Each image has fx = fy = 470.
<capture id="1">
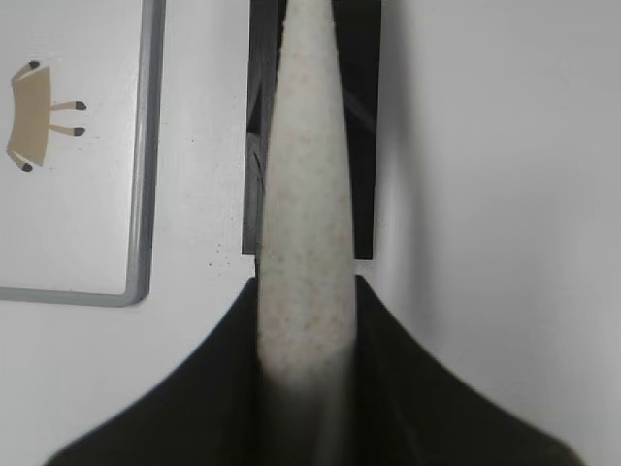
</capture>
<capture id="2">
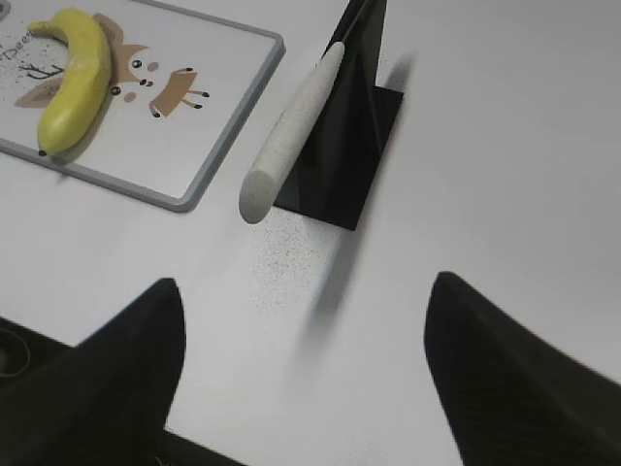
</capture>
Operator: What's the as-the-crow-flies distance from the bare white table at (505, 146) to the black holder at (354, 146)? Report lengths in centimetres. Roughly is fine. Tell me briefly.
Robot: Best guess: 14 centimeters.
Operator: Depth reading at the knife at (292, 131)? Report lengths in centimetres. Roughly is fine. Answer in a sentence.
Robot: That's 26 centimeters.
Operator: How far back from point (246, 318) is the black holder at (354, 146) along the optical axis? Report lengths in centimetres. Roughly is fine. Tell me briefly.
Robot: Just about 6 centimeters.
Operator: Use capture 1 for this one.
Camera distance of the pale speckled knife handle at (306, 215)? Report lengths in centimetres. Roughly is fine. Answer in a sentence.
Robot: I'd estimate 9 centimeters.
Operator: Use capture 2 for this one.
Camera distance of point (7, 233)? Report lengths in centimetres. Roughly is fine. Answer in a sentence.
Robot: It's roughly 40 centimeters from the lens.
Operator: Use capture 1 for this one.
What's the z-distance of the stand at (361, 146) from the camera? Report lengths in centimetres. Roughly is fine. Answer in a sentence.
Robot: The camera is 28 centimeters from the stand at (361, 146).
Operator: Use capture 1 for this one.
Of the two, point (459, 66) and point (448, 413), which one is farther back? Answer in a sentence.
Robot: Point (459, 66) is the more distant one.
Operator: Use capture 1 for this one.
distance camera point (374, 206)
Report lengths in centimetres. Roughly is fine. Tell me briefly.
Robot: 29 centimeters.
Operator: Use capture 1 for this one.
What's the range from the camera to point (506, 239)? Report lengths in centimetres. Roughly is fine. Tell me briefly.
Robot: Depth: 28 centimeters.
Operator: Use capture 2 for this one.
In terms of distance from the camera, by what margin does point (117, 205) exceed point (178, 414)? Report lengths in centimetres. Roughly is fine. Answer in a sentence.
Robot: I'd say 8 centimeters.
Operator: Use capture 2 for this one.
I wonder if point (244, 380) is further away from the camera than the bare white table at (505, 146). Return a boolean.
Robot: false
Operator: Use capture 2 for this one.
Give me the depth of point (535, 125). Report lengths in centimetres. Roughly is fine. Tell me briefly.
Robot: 44 centimeters from the camera.
